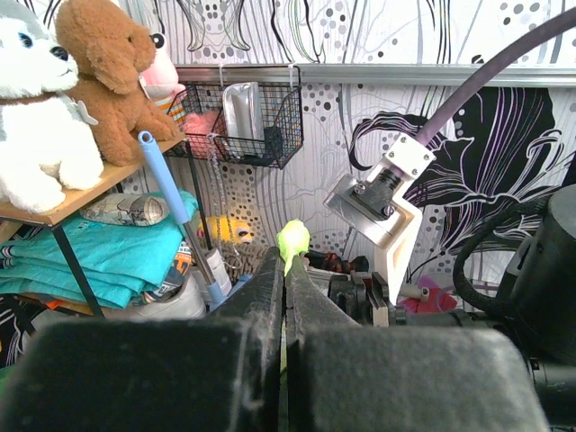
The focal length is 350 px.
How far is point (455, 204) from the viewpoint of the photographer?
0.727 metres

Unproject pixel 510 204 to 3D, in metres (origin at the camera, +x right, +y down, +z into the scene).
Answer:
(0.441, -0.034, 0.685)

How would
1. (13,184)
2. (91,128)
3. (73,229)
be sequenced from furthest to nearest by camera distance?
1. (73,229)
2. (91,128)
3. (13,184)

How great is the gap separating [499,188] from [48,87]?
752mm

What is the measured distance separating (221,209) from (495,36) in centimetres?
72.6

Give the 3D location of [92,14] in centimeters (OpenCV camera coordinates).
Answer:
(-25.8, -27.2, 45.4)

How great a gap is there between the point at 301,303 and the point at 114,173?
49.7 cm

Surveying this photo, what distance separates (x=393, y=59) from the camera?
0.623 meters

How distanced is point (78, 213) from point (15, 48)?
1.021 ft

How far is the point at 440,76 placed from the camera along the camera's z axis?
608 millimetres

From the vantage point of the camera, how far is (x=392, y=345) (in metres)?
0.033

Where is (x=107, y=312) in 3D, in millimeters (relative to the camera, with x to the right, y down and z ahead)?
(-277, 140, 533)

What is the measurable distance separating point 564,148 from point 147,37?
713mm

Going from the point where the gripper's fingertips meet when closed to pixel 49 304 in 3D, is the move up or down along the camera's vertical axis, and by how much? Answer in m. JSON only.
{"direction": "down", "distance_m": 0.108}

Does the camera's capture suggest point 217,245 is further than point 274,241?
No

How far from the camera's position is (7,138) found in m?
0.395

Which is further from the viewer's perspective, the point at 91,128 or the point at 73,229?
the point at 73,229

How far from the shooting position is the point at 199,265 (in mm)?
621

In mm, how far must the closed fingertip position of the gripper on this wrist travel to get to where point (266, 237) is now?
836

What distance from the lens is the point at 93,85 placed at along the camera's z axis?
0.480m

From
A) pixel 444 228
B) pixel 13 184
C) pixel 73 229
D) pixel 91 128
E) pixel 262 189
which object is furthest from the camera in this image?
pixel 262 189

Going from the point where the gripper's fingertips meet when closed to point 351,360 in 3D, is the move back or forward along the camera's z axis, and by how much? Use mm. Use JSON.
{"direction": "back", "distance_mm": 117}

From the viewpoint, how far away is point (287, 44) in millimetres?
676

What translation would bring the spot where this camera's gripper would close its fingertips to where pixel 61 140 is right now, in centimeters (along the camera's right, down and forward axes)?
(-28.7, -11.9, 29.1)

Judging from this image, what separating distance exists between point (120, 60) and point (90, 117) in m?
0.091

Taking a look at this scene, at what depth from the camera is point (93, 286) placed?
499 mm

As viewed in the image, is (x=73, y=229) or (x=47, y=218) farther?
(x=73, y=229)
